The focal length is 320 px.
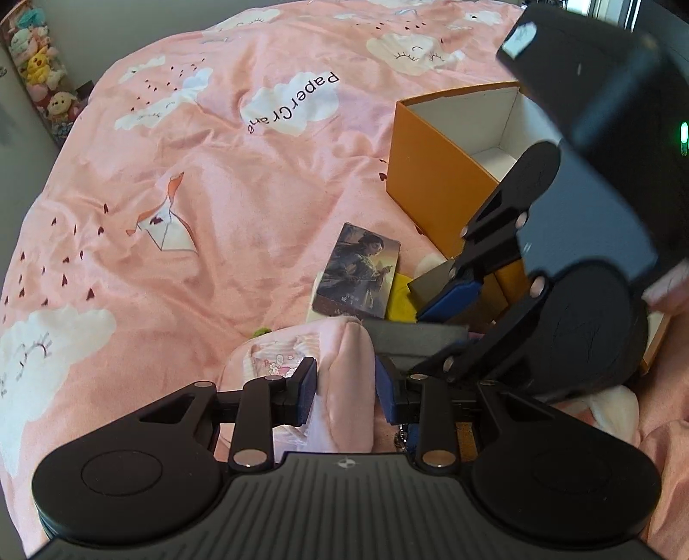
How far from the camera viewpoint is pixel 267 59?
1.348 feet

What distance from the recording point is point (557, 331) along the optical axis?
0.093 metres

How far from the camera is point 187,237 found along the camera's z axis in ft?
1.001

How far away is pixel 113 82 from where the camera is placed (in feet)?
1.762

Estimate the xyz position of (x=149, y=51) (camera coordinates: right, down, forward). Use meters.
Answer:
(-0.577, -0.701, 0.608)

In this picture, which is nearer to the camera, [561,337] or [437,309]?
[561,337]

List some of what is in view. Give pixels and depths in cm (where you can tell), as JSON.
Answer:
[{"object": "open orange box", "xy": [435, 181], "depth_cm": 25.4}, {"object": "soft pink pouch", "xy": [340, 379]}]

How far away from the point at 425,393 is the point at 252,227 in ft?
0.873

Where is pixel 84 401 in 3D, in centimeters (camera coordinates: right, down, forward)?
(-16.2, 7.1, 13.9)

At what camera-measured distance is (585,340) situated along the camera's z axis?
0.081 meters

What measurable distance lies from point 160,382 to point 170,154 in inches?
12.74

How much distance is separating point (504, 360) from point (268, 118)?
42.9 centimetres

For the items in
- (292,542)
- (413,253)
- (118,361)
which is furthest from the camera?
(413,253)

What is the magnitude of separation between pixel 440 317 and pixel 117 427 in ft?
0.615

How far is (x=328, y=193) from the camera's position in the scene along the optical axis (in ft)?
1.108

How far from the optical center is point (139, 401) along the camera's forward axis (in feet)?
0.532

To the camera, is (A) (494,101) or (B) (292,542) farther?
(A) (494,101)

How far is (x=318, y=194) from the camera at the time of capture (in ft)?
1.098
